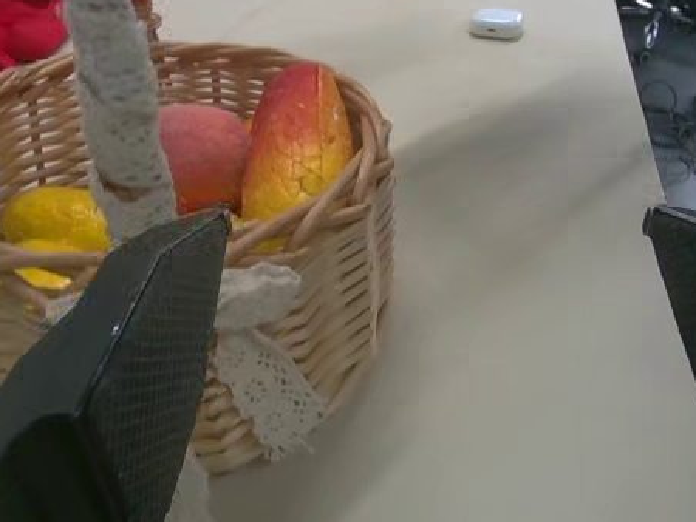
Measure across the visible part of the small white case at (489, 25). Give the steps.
Actual span: about 5.4 cm
Endpoints: (469, 25), (523, 25)
Apparent span = 523 - 469 = 54 px
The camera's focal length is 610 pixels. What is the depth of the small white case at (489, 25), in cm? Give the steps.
Depth = focal length * actual span / apparent span = 610 * 5.4 / 54 = 61.0 cm
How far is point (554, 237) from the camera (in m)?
0.346
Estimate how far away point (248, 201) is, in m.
0.254
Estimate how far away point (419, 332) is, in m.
0.284
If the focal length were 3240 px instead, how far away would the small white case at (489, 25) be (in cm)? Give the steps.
Depth = focal length * actual span / apparent span = 3240 * 5.4 / 54 = 324.0 cm
